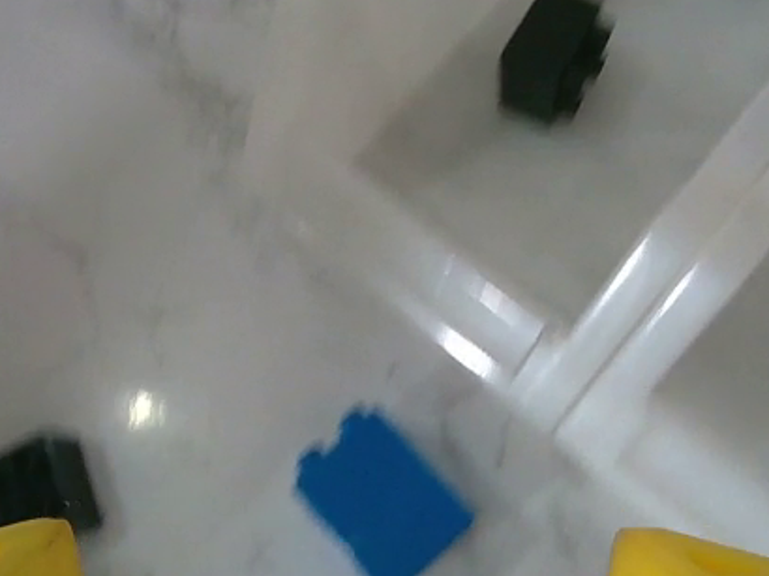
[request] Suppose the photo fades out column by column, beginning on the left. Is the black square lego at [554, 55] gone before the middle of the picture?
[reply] No.
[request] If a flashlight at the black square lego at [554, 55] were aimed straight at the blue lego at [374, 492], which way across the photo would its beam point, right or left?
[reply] Left.
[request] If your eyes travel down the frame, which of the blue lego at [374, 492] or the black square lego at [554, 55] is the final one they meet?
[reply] The blue lego.
